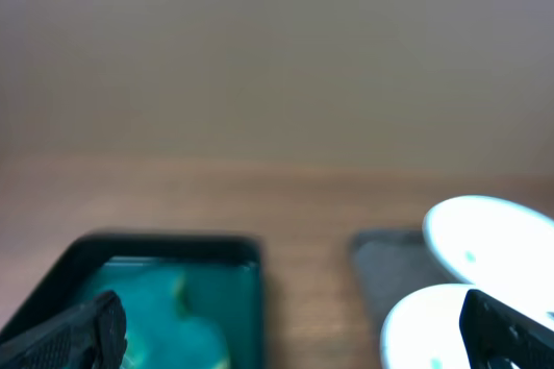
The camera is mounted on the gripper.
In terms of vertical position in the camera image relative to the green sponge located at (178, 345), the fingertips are further up.
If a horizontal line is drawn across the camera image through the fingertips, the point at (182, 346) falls below it.
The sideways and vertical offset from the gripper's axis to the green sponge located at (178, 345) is 8.8 centimeters left and 14.9 centimeters down.
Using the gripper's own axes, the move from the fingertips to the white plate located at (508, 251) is 27.5 centimeters right, 18.9 centimeters down and 28.1 centimeters forward.
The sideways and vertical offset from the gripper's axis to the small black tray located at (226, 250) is 7.0 centimeters left and 14.1 centimeters down.
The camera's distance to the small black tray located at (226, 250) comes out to 35.3 centimeters.
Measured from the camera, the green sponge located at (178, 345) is 25.8 centimeters away.
